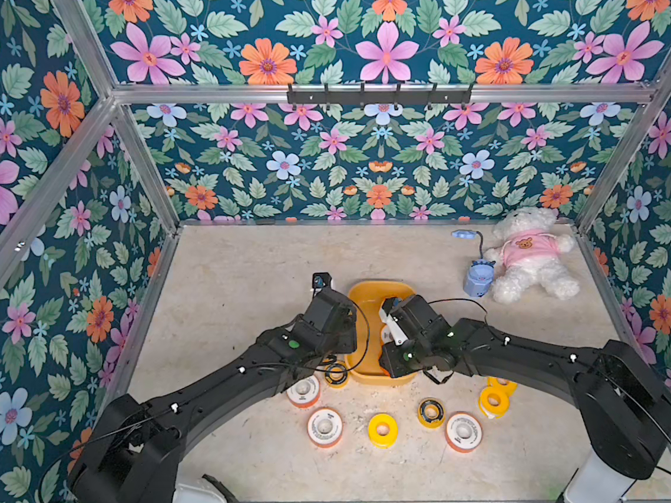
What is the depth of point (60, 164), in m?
0.79
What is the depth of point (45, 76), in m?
0.78
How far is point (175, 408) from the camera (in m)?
0.47
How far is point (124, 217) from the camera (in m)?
1.04
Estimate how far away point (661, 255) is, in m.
0.97
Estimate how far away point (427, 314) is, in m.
0.71
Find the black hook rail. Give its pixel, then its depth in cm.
(324, 98), 93.7 cm
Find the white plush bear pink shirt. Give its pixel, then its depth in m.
(528, 250), 1.051 m
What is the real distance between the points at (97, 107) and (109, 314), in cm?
45.4
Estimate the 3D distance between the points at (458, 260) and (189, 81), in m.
0.77
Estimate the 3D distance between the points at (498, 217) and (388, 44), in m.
0.59
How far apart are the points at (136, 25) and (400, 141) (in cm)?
60.8
